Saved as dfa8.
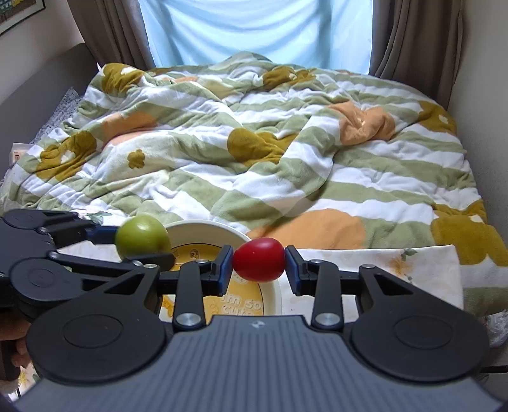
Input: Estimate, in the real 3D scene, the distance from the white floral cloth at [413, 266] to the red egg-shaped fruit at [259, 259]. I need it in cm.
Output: ~22 cm
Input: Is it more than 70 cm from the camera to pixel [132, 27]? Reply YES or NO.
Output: YES.
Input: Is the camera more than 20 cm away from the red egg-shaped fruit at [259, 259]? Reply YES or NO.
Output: NO.
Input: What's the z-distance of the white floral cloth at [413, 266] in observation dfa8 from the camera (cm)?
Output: Approximately 23 cm.
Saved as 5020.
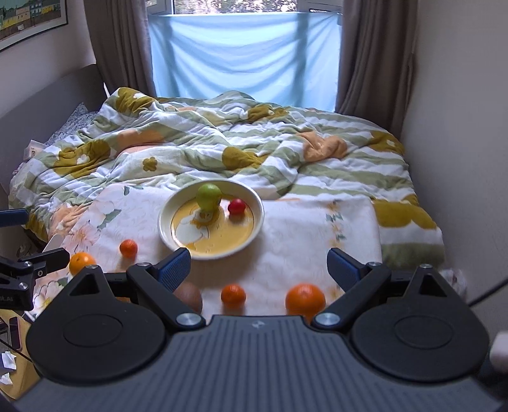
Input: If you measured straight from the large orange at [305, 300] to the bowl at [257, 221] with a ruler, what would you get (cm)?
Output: I'd say 17 cm.
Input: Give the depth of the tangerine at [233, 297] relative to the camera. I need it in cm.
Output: 31 cm or so.
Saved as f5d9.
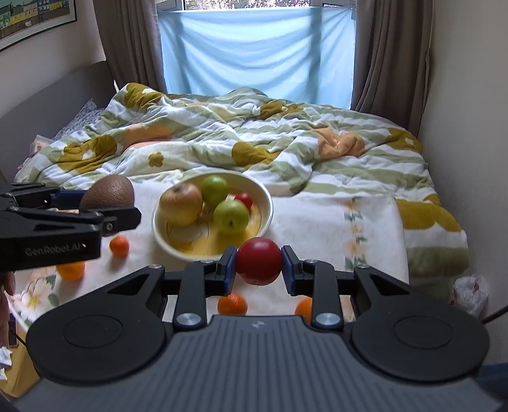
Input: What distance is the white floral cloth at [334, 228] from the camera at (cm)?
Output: Approximately 37 cm.
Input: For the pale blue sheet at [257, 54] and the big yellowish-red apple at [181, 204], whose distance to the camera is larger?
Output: That's the pale blue sheet.
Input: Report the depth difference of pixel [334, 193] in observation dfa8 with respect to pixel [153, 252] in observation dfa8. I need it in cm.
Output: Pixel [334, 193] in observation dfa8 is farther by 36 cm.
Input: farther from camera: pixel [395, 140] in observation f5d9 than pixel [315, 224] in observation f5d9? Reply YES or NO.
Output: YES.
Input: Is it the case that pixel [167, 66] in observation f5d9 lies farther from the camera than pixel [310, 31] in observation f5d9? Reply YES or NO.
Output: YES.
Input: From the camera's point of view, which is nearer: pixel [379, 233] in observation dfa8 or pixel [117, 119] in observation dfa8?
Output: Looks like pixel [379, 233] in observation dfa8.
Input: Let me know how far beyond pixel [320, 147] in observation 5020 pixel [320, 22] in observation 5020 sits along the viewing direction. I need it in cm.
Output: Pixel [320, 22] in observation 5020 is 19 cm farther back.
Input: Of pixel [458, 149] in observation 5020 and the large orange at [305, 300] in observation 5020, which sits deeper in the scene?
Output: Looks like pixel [458, 149] in observation 5020.
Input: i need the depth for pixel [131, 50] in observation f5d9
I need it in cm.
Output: Maybe 119 cm.
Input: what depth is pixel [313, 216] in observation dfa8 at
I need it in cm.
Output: The camera is 48 cm from pixel [313, 216] in observation dfa8.
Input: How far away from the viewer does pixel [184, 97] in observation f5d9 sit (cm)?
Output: About 132 cm.
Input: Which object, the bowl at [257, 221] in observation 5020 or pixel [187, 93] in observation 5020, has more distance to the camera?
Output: Pixel [187, 93] in observation 5020 is further.
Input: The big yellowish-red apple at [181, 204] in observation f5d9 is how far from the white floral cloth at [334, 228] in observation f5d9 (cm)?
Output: Around 24 cm, point to point.
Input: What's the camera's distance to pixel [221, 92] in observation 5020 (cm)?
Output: I'd estimate 154 cm.
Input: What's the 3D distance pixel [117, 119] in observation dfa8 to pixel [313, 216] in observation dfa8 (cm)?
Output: Looks like 76 cm.
